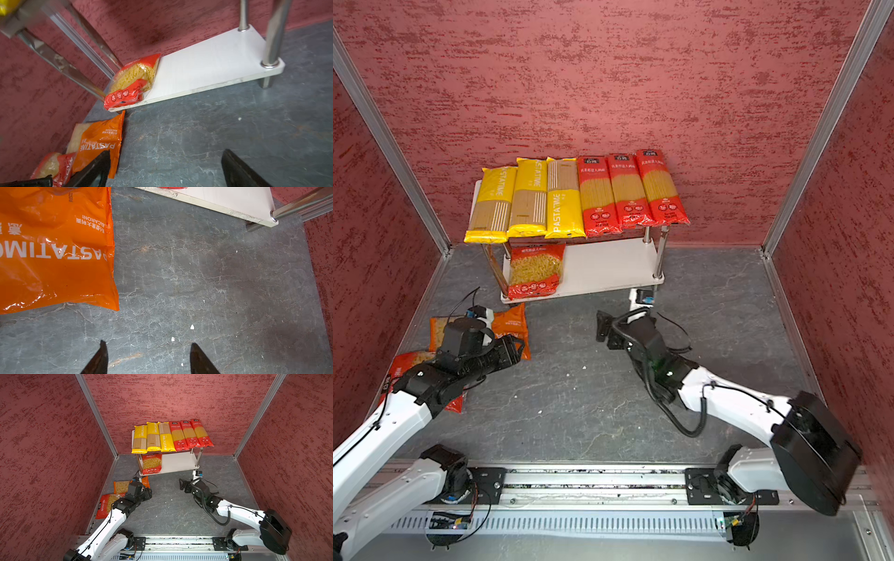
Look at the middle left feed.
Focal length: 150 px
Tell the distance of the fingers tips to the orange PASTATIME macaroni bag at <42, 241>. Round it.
15 cm.
